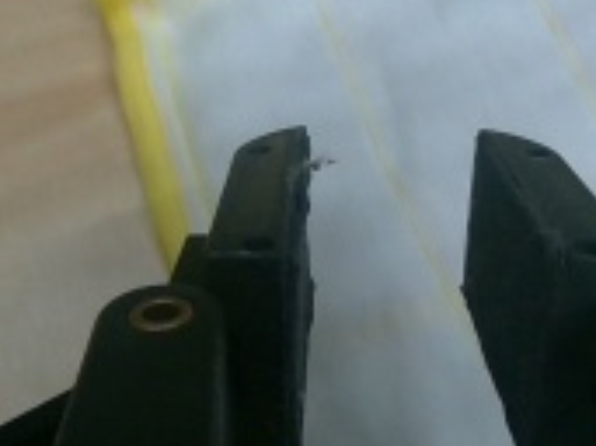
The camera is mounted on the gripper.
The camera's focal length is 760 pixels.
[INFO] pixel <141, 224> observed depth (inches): 6
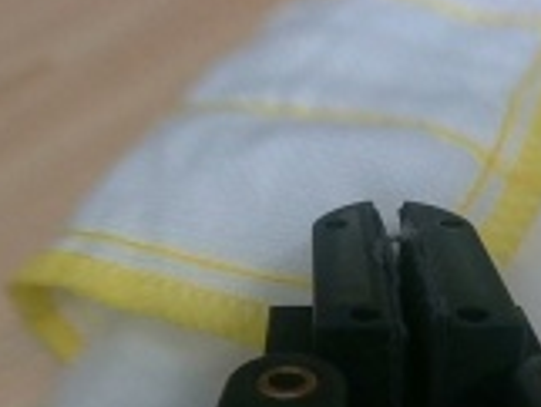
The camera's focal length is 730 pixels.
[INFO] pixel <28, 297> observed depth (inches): 7
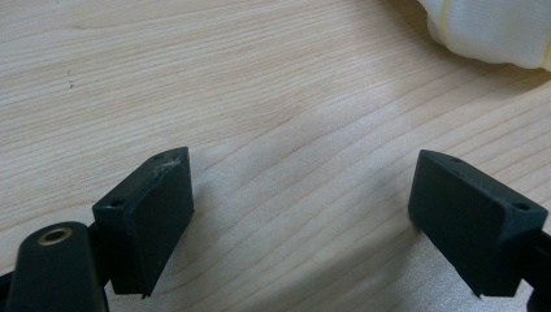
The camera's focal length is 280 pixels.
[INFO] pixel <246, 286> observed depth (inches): 4
